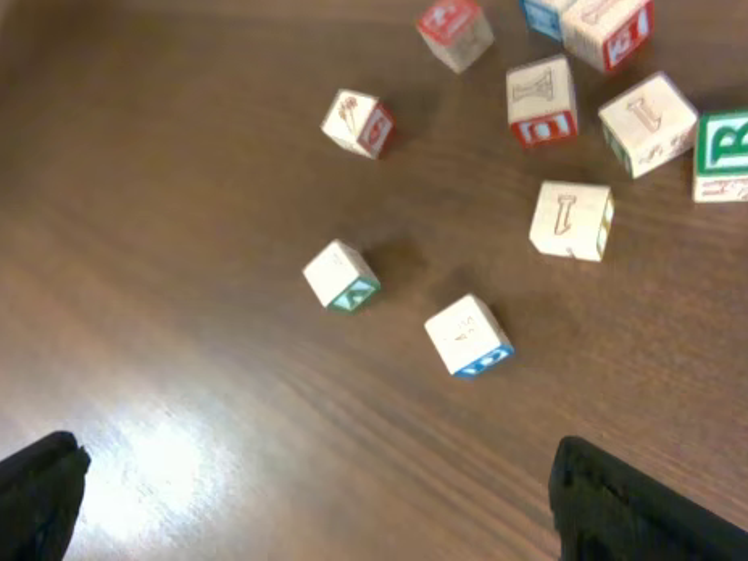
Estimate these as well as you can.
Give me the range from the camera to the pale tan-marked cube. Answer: 9.8 inches
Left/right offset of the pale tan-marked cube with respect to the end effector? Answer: 4.8 inches to the right
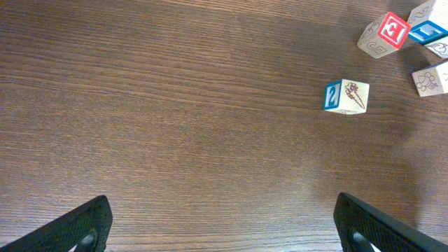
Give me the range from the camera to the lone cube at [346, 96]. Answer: 8.9 inches
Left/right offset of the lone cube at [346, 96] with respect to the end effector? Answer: 4.8 inches to the right
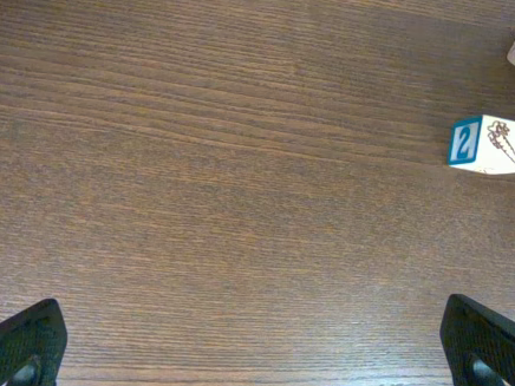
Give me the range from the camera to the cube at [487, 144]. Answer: 9.0 inches
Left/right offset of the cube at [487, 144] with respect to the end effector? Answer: 5.5 inches to the right
